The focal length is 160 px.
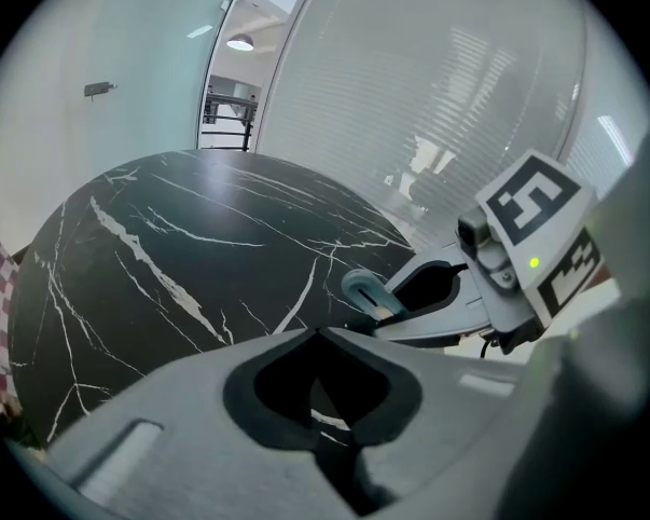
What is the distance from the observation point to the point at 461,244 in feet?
0.402

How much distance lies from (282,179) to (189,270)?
352 millimetres

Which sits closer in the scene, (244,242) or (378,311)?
(378,311)

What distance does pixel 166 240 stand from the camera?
0.152m

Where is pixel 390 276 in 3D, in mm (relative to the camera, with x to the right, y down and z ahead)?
(115, 30, 275)

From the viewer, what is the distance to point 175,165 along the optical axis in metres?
0.273

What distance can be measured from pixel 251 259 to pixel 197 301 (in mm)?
79

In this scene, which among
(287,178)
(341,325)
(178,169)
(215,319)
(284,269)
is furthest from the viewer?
(287,178)

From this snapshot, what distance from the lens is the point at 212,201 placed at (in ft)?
0.773

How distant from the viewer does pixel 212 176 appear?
293 mm

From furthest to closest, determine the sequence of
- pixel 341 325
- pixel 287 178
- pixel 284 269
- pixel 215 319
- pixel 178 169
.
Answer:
pixel 287 178 → pixel 178 169 → pixel 284 269 → pixel 341 325 → pixel 215 319

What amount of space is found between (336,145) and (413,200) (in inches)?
13.63

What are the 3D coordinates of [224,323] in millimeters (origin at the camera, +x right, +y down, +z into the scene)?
(-89, 58, 128)

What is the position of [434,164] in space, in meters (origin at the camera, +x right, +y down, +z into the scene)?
(0.355, -0.299, 0.417)

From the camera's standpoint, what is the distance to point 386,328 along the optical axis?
0.135 m

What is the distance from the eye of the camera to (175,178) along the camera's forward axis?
0.786 feet

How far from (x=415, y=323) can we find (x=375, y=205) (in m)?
0.538

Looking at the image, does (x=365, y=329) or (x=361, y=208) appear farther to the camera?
(x=361, y=208)

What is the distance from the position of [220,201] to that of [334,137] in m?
0.506

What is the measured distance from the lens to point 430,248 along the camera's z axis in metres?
0.159

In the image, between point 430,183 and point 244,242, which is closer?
point 244,242

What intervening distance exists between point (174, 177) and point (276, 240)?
0.941 ft

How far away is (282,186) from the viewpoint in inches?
14.71
